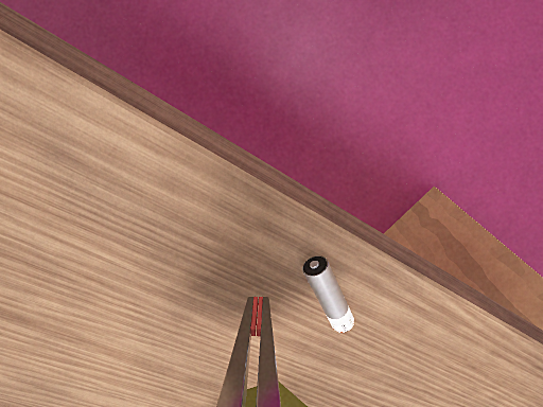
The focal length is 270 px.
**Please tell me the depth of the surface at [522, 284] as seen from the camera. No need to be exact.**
0.54 m

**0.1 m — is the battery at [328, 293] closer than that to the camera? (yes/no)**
no

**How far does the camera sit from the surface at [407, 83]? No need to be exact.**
0.71 m

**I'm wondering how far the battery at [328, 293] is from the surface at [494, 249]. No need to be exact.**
0.68 m

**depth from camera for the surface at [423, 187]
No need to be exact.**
0.87 m

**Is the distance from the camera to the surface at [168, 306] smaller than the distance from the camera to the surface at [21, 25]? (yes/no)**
no

